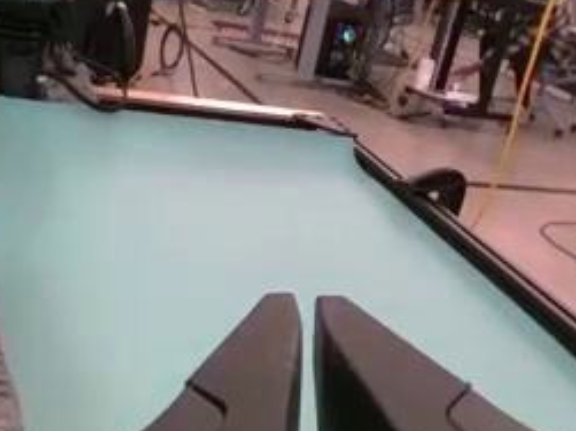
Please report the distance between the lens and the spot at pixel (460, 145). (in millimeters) 3543 mm
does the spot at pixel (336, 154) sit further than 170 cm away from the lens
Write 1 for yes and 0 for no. 0
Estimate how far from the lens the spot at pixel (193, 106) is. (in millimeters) 827 mm
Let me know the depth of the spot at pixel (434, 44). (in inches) 152.2 in
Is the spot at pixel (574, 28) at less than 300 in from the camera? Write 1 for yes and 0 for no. 1
